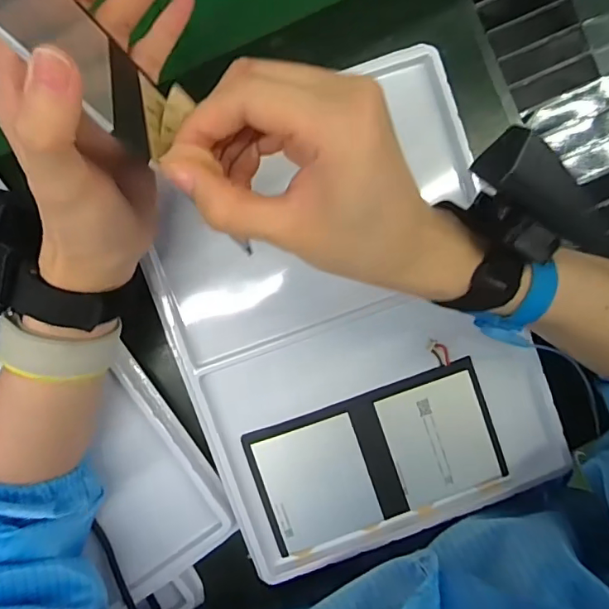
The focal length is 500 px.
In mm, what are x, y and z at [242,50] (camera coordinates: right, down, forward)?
(-47, -190, 375)

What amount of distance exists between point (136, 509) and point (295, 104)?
308 mm

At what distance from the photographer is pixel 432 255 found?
237 millimetres

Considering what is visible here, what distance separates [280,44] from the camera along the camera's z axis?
1.224 feet

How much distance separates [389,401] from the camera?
36.3 centimetres

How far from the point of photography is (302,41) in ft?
1.22

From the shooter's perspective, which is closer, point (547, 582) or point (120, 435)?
point (547, 582)

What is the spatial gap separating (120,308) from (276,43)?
22.7 cm

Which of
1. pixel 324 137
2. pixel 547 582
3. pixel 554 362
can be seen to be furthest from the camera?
pixel 554 362

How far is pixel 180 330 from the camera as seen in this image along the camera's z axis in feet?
1.14

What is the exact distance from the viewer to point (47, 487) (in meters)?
0.30

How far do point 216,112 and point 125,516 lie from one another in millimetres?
298

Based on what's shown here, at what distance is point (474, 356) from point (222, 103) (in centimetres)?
25.4

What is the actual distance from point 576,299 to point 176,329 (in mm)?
255

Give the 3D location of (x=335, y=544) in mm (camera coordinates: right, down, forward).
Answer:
(22, 172, 360)

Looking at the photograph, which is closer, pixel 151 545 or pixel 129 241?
pixel 129 241

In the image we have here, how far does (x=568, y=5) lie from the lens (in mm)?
385

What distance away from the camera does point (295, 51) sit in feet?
1.23

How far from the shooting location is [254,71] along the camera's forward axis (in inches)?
7.98

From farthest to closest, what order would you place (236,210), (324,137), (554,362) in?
(554,362)
(236,210)
(324,137)

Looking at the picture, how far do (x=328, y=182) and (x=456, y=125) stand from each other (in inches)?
7.50

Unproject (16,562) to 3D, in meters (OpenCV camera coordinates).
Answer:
(-0.165, 0.147, 0.286)

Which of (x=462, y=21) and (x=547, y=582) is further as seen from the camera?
(x=462, y=21)
